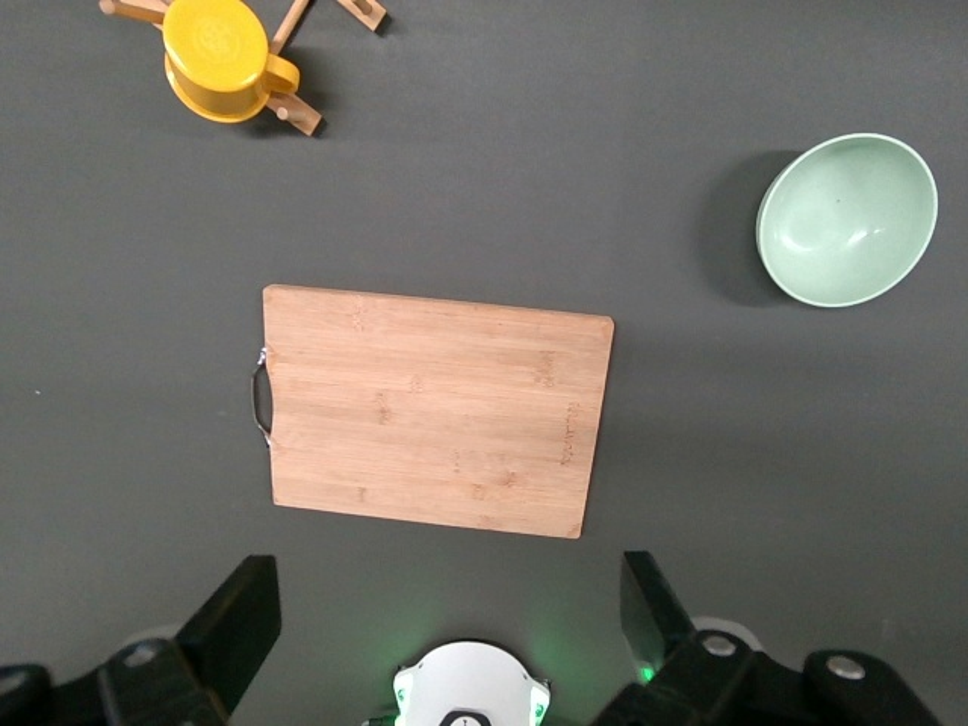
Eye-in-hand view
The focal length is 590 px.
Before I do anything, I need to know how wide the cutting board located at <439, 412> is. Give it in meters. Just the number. 0.326
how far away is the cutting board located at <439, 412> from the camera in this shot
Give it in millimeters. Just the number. 584
